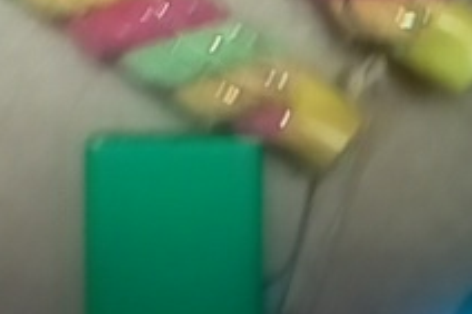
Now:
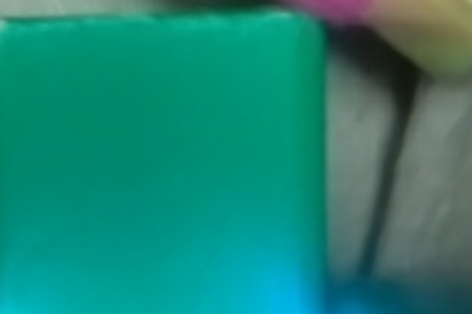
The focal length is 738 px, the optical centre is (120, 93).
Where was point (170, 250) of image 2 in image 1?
[177, 241]
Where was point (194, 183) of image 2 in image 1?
[191, 210]
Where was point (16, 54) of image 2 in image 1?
[108, 143]
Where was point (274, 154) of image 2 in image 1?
[230, 199]
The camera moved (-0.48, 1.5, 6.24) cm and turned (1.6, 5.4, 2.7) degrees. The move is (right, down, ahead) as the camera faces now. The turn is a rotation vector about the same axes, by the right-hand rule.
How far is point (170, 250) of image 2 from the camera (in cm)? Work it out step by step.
In image 1: (177, 241)
Lens distortion: small
Corrected for the turn = (177, 241) rotated by (-1.6, -5.4, -2.7) degrees = (115, 261)
Shift in x = 115 - 170 = -55 px
Pixels from centre = 115 - 120 = -5 px
Depth = (focal length * move right - pixels from centre * move ahead) / shift = (738 * (-0.48) - (-5) * 6.24) / (-55) = (-354.24 - (-31.2)) / (-55) = -323.04 / (-55) = 5.9 cm
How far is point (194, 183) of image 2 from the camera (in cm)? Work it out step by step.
In image 1: (191, 210)
Lens distortion: small
Corrected for the turn = (191, 210) rotated by (-1.6, -5.4, -2.7) degrees = (127, 229)
Shift in x = 127 - 194 = -67 px
Pixels from centre = 127 - 120 = 7 px
Depth = (focal length * move right - pixels from centre * move ahead) / shift = (738 * (-0.48) - 7 * 6.24) / (-67) = (-354.24 - 43.68) / (-67) = -397.92 / (-67) = 5.9 cm
